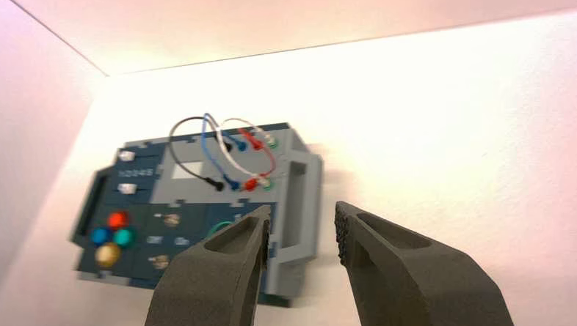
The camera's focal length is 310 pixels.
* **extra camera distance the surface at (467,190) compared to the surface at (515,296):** 2 inches
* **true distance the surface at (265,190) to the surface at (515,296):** 11 inches
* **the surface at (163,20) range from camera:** 22 inches
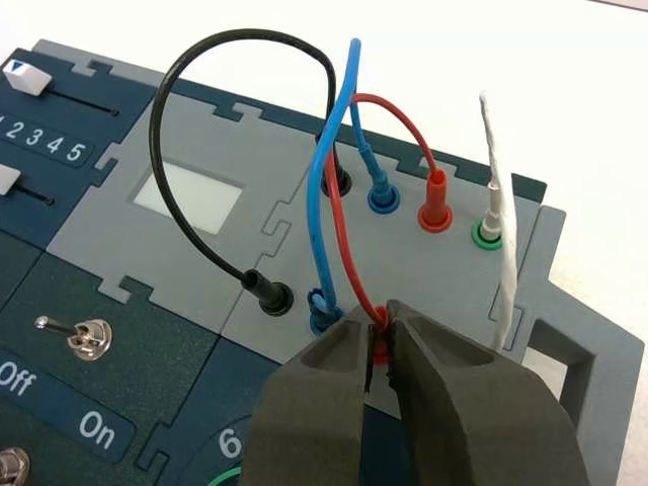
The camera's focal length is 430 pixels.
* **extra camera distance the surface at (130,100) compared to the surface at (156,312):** 2 inches
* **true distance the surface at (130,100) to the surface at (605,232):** 11 inches
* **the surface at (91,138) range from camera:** 9 inches
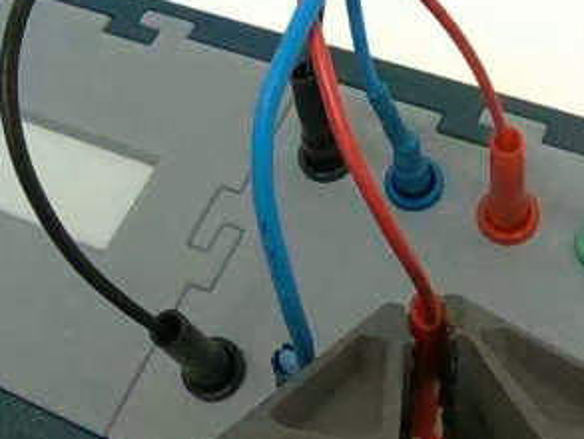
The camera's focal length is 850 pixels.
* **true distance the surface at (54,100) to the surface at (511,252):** 5 inches
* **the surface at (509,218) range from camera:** 7 inches
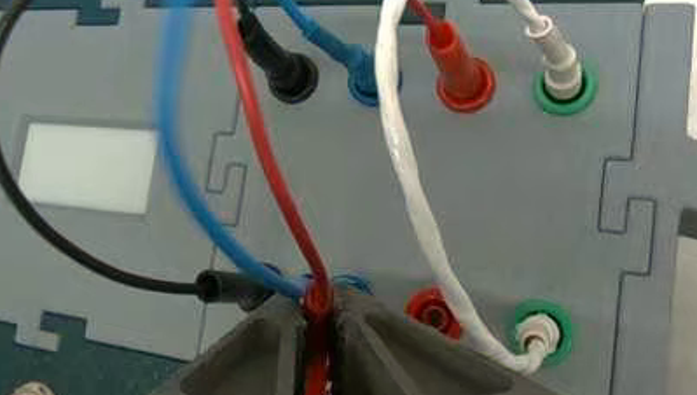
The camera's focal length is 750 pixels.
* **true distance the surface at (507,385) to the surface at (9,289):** 7 inches
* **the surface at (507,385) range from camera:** 4 inches
